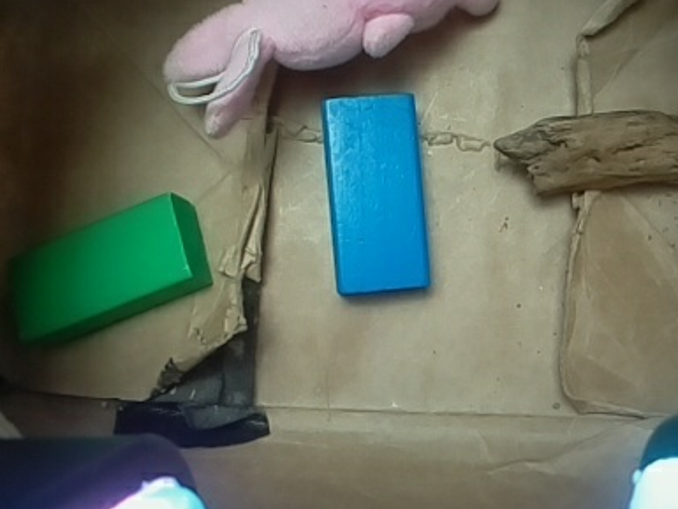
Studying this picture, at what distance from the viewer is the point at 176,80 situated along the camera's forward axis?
0.178 metres

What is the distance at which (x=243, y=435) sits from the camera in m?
0.191

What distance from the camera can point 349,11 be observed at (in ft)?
0.536

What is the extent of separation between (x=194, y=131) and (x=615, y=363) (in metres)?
0.159

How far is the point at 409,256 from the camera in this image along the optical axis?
180 millimetres

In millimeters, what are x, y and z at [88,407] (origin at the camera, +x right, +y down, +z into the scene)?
(-84, 51, 199)

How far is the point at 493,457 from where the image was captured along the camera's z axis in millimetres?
179

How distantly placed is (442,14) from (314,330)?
108 mm

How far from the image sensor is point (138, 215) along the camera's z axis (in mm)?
186

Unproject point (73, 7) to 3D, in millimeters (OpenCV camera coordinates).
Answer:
(-95, -87, 210)

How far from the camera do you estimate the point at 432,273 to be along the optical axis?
193mm

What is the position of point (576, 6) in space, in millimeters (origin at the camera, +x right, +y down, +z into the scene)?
(79, -84, 189)

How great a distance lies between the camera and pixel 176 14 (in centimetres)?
20.4

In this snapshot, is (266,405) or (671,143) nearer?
(671,143)

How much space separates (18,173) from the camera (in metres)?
0.209

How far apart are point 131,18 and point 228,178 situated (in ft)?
0.221

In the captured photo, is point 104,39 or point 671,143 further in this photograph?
point 104,39

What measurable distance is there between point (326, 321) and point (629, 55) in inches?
5.22

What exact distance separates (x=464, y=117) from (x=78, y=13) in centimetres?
14.1

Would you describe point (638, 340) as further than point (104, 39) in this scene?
No

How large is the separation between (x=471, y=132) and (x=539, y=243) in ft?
0.144
